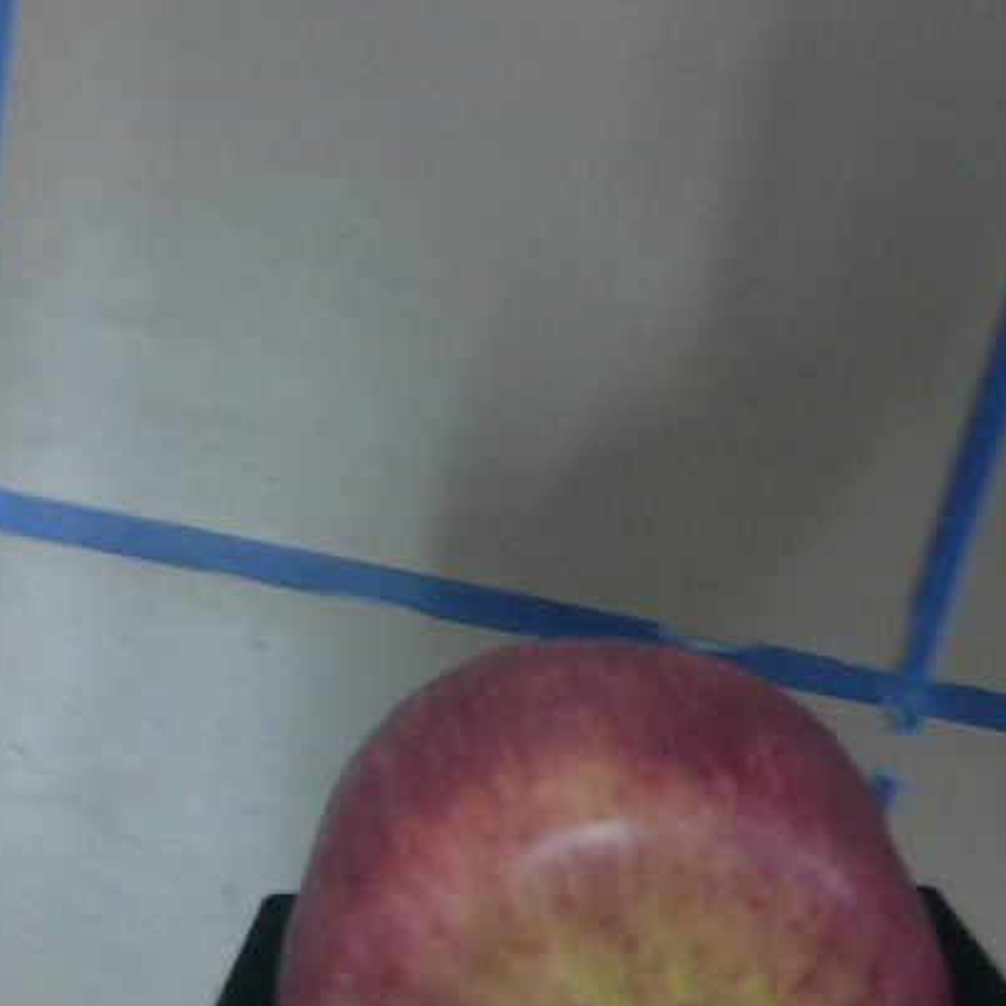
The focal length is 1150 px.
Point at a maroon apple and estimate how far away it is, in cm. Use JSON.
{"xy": [607, 883], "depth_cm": 13.2}
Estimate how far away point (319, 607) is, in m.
0.274
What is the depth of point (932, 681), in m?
0.286
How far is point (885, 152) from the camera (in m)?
0.258
